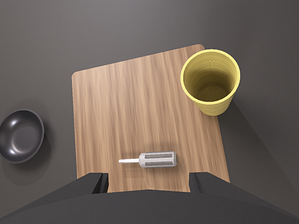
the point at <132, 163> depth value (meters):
0.457
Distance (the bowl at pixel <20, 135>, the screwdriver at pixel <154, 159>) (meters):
0.246
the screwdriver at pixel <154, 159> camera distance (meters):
0.428
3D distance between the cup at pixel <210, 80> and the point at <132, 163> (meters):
0.172
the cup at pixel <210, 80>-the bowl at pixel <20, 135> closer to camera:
cup
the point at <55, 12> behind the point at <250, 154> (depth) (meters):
0.145
